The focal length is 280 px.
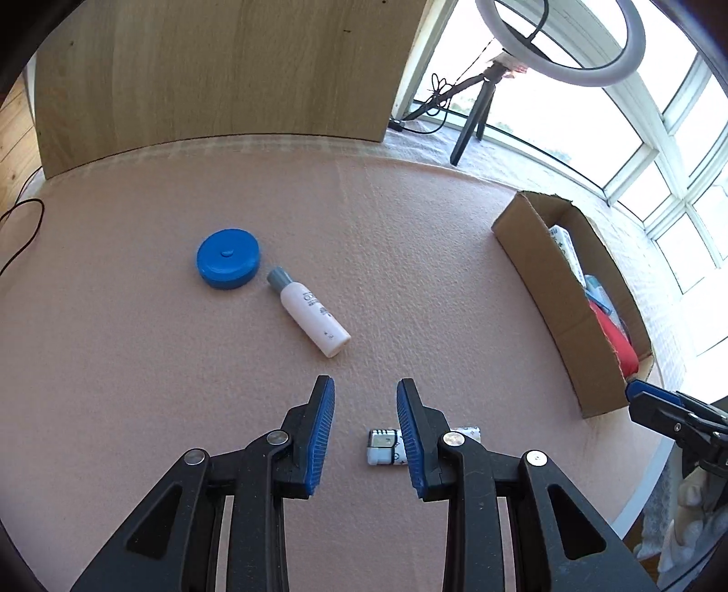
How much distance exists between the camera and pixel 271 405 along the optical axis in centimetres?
16.2

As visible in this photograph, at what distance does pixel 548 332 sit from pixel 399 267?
18.1cm

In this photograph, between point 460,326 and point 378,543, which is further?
point 460,326

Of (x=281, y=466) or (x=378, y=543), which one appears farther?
(x=378, y=543)

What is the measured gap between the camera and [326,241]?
0.763ft

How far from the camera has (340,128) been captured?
1.032 ft

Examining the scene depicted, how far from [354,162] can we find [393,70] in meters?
0.144

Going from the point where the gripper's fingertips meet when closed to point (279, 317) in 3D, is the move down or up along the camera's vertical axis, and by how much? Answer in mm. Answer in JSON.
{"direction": "up", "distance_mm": 30}

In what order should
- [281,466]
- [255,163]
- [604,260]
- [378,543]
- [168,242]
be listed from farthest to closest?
[604,260]
[255,163]
[168,242]
[378,543]
[281,466]

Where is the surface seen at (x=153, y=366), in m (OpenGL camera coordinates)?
(-0.144, -0.038, -0.148)

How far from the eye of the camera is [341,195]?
0.265 metres

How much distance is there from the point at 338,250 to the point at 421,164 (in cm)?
19.8

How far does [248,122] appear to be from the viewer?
27.3 cm

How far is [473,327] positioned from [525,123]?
0.613 meters

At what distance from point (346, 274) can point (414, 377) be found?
0.096 m

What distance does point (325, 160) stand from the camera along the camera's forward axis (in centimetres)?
28.8

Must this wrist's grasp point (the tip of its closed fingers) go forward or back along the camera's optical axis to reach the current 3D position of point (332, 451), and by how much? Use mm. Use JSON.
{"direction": "forward", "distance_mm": 28}

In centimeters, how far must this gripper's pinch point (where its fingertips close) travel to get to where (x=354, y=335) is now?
7.2

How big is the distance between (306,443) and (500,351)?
0.204m

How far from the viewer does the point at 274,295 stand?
19.7 cm

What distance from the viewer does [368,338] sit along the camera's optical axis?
0.201 meters

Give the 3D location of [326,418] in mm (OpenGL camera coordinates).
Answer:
(-15, -41, -101)

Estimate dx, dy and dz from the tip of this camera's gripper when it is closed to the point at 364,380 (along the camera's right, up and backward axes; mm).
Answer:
(-1, -12, -56)

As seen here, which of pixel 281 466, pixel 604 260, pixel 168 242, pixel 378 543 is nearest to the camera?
pixel 281 466

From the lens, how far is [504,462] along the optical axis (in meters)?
0.069

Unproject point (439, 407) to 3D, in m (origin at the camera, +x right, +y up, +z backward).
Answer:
(0.053, -0.070, -0.190)

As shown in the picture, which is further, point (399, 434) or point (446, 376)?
point (446, 376)
